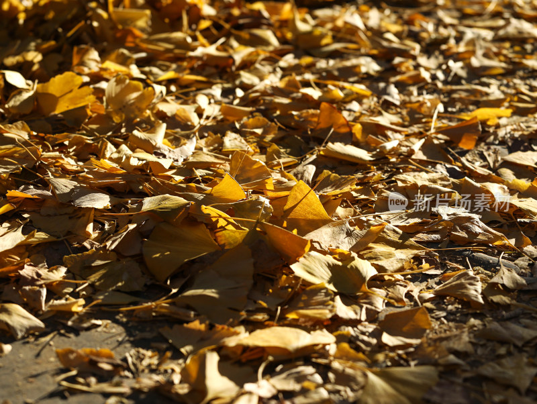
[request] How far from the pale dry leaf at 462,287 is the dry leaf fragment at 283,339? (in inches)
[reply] They're about 5.4 inches apart.
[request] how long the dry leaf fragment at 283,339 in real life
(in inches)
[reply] around 2.6 inches
